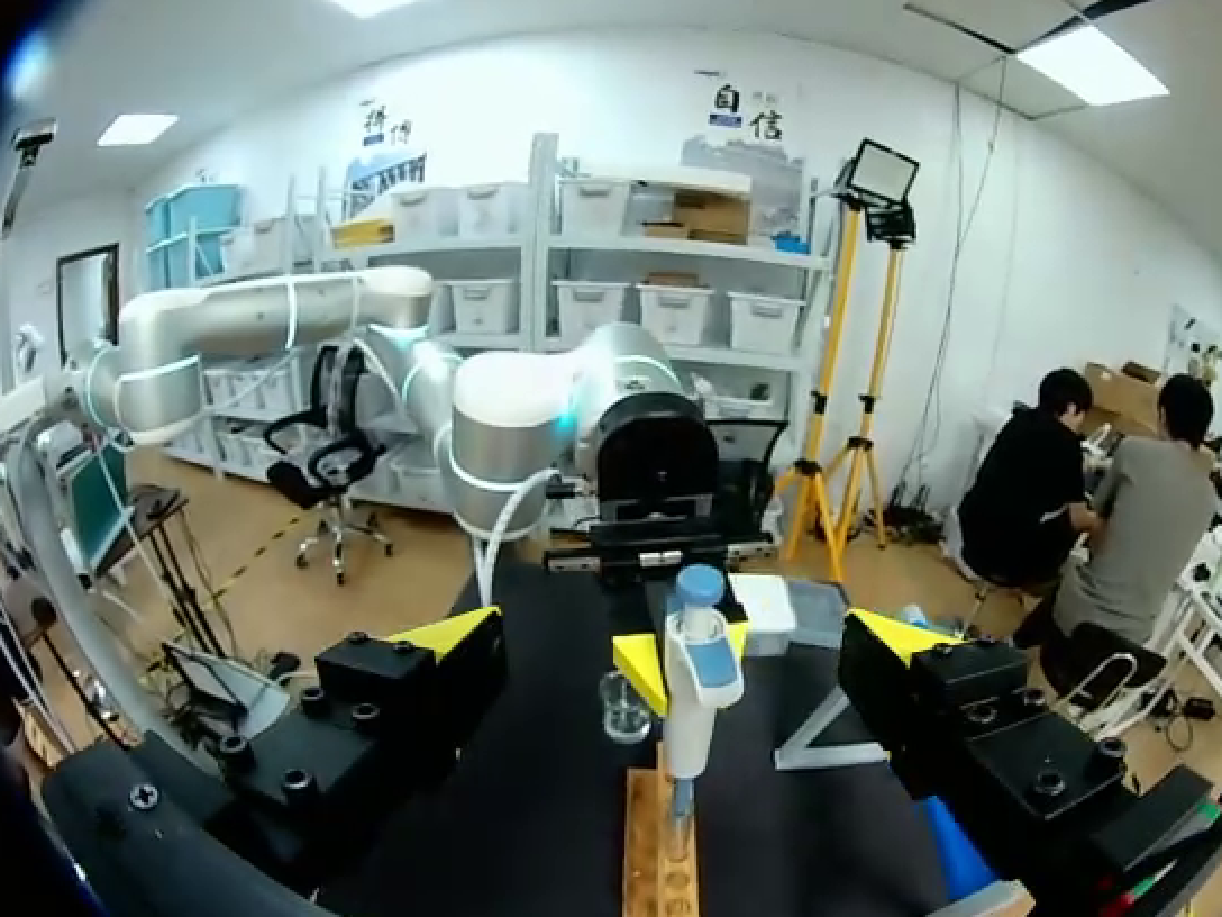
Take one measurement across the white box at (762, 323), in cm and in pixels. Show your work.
Physical size: about 25.9 cm
Endpoints: (730, 320), (795, 327)
Size in pixels = sqrt((795 - 730)^2 + (327 - 320)^2) = 65 px
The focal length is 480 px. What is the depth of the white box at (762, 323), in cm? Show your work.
Depth = focal length * physical size / size in pixels = 480 * 25.9 / 65 = 191.3 cm
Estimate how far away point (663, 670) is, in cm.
19.6
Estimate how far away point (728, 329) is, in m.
1.959
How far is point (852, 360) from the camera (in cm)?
230.9
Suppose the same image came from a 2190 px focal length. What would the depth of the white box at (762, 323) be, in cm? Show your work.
Depth = focal length * physical size / size in pixels = 2190 * 25.9 / 65 = 872.6 cm
